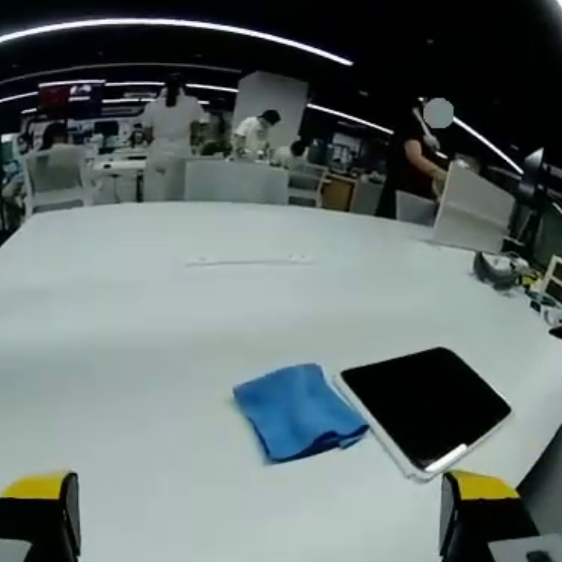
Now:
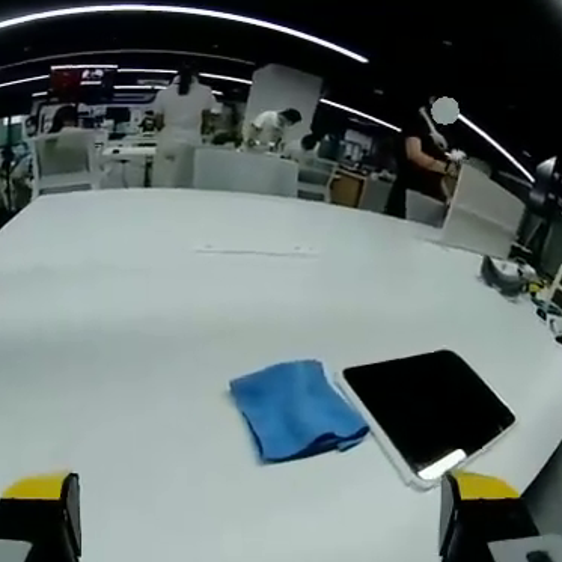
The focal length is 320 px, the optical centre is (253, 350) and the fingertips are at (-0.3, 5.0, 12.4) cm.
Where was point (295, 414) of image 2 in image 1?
[297, 416]
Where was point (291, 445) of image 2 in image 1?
[294, 445]
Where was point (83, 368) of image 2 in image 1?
[88, 382]
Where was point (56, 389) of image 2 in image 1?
[62, 403]
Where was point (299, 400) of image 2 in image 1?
[299, 402]
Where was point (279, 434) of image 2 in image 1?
[282, 436]
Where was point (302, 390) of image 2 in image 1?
[302, 393]
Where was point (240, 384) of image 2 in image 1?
[243, 391]
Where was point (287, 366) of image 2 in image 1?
[287, 371]
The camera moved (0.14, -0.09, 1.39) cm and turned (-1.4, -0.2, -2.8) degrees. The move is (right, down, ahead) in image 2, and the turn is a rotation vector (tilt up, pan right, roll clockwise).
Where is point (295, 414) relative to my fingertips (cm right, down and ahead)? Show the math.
In image 1: (297, 416)
Lens distortion: small
Corrected for the turn = (297, 416) rotated by (1.4, 0.2, 2.8) degrees = (295, 410)
Disparity in y = 410 - 414 = -4 px, too small to triangulate
Depth by eye ~ 28.4 cm
Right of the camera = (x - centre x) * depth / focal length = (295 - 253) * 28.4 / 320 = 3.7 cm
Down from the camera = (y - centre y) * depth / focal length = (414 - 350) * 28.4 / 320 = 5.7 cm
From the fingertips = (right, down, depth) - fingertips = (3.7, 5.7, 28.4) - (-0.3, 5.0, 12.4) = (4.0, 0.7, 16.0) cm
Between the fingers? no
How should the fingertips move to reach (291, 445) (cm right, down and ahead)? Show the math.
In image 1: (294, 445)
Lens distortion: small
Corrected for the turn = (294, 445) rotated by (1.4, 0.2, 2.8) degrees = (290, 438)
Disparity in y = 438 - 445 = -7 px, too small to triangulate
Depth by eye ~ 26.2 cm
Right of the camera ~ 3.3 cm
Down from the camera ~ 8.0 cm
From the fingertips = (right, down, depth) - fingertips = (3.3, 8.0, 26.2) - (-0.3, 5.0, 12.4) = (3.6, 3.0, 13.8) cm
Between the fingers? no
